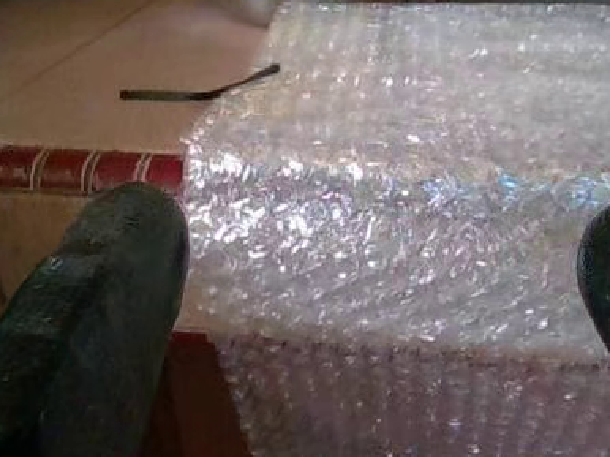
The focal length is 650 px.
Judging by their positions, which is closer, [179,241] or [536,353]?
[179,241]

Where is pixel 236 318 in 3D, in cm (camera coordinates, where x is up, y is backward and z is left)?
(-3.3, -23.8, 2.5)

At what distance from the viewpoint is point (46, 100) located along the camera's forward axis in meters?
0.296

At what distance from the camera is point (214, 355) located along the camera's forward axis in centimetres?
26.6

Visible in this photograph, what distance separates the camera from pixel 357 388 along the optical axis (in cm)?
26.0

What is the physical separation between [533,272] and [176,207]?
0.458ft

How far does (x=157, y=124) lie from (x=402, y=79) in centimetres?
10.4

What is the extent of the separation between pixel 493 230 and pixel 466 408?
0.089 metres

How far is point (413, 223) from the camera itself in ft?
0.674

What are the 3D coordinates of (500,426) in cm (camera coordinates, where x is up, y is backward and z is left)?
(-8.1, -26.0, -8.0)

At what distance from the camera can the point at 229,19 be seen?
1.286 feet

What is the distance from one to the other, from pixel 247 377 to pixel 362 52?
15.2 cm

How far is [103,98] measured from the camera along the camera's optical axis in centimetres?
29.5

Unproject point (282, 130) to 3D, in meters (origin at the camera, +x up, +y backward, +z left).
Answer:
(0.036, -0.230, 0.008)

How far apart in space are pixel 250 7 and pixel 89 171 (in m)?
0.173

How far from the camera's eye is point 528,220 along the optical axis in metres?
0.199

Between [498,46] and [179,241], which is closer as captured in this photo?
[179,241]

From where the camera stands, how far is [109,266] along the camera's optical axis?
7.7 centimetres

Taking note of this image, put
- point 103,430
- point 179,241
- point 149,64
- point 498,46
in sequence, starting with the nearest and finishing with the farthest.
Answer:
point 103,430, point 179,241, point 498,46, point 149,64

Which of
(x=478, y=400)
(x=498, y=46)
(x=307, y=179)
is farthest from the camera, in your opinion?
(x=498, y=46)

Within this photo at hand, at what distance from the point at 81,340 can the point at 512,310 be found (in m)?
0.166

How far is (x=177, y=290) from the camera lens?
0.100 meters

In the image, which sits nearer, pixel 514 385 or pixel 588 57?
pixel 514 385
